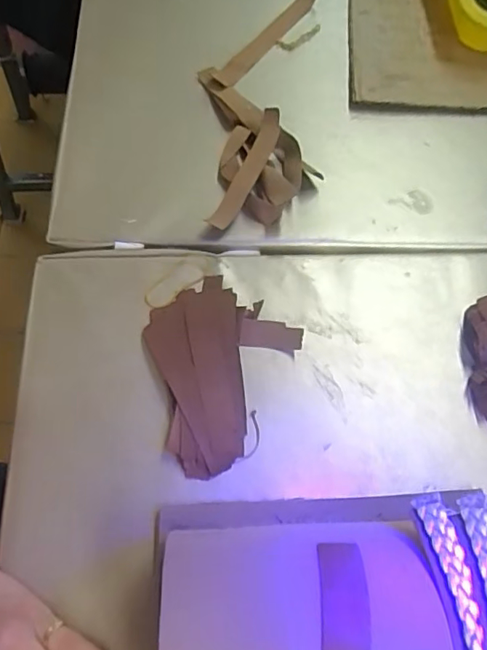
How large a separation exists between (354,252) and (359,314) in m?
0.055

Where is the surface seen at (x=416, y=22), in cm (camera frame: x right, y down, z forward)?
(16.0, -27.8, 52.1)

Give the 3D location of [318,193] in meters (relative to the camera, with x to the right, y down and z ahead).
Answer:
(0.062, -0.107, 0.455)

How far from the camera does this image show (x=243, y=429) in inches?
14.03

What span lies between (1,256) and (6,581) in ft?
3.205

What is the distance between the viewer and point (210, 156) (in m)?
0.468

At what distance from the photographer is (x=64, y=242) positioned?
16.69 inches

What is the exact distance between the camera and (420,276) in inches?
16.46

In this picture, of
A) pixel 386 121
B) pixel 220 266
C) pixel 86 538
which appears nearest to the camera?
pixel 86 538

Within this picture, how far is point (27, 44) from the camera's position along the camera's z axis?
43.82 inches

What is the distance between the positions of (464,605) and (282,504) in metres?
0.135

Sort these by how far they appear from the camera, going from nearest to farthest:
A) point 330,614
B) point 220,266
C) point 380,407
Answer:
1. point 330,614
2. point 380,407
3. point 220,266

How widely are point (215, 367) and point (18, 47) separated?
1060 millimetres

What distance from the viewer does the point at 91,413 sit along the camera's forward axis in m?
0.367

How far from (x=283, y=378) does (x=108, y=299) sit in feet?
0.469

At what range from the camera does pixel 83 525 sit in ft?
1.085

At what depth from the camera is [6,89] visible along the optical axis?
1.239m

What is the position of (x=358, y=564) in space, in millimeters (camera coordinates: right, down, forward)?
(52, 108, 238)

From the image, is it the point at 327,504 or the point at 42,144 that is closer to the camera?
the point at 327,504

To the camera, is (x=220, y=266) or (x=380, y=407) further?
(x=220, y=266)

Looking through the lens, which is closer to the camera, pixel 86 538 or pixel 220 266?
pixel 86 538

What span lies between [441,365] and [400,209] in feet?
0.454

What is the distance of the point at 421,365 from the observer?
15.18 inches
